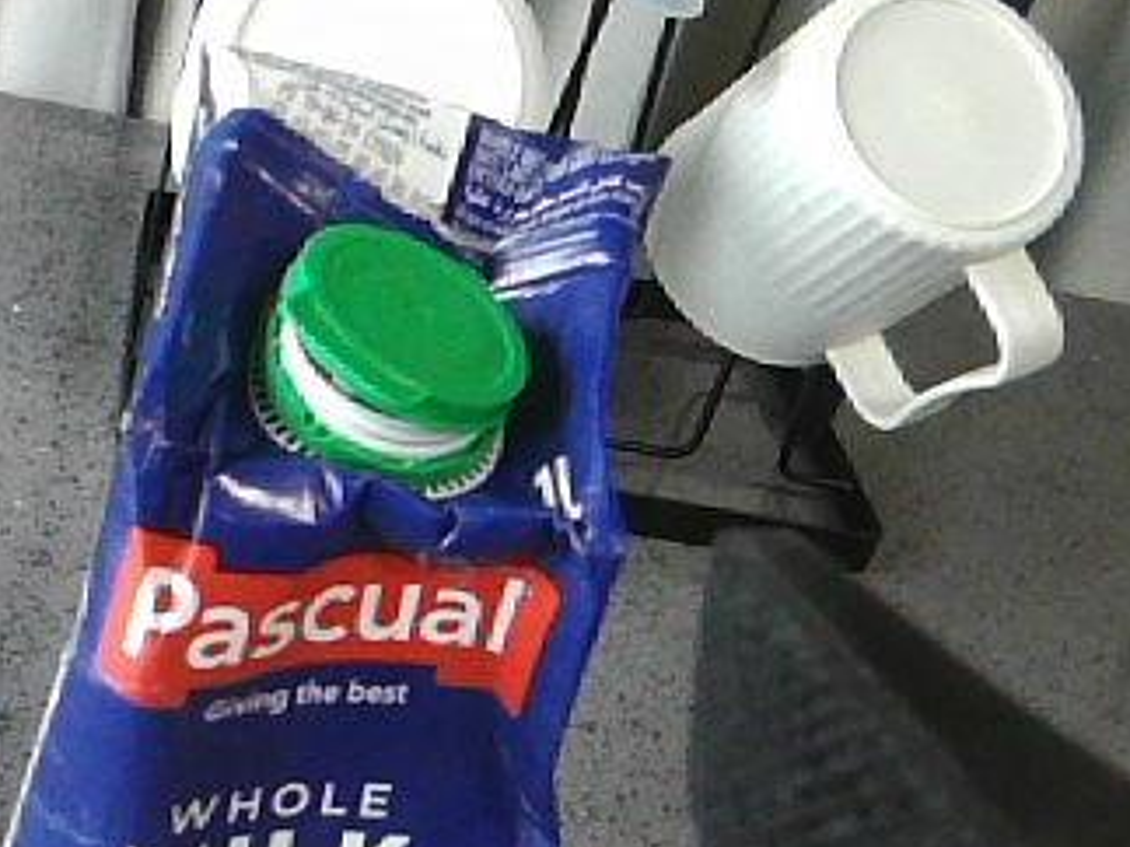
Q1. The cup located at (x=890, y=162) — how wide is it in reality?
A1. 114 mm.

